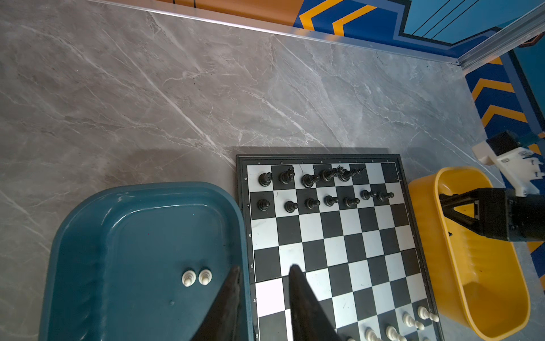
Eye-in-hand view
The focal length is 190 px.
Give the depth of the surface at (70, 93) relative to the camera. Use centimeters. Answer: 24.8 cm
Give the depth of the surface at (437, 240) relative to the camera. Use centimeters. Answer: 31.0 cm
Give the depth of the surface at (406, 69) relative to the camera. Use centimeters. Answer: 47.4 cm
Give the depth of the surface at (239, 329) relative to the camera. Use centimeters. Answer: 19.9 cm
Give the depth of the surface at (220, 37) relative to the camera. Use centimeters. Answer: 33.5 cm
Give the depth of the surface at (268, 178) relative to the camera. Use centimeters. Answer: 25.6 cm
